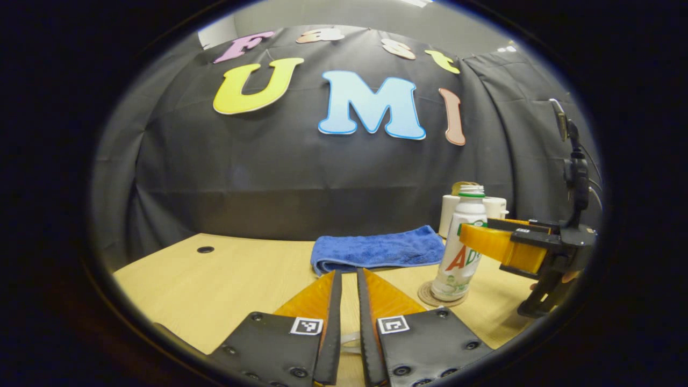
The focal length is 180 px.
Question: How far into the scene is point (318, 255), counting from the camera? Answer in a sentence.
Answer: The z-distance from the camera to point (318, 255) is 40.0 centimetres.

Question: Range to point (380, 296)? Answer in a sentence.
Answer: Point (380, 296) lies at roughly 9.5 centimetres from the camera.

Question: At what distance from the camera does point (471, 149) appear? Answer in a sentence.
Answer: Seen from the camera, point (471, 149) lies at a depth of 62.4 centimetres.

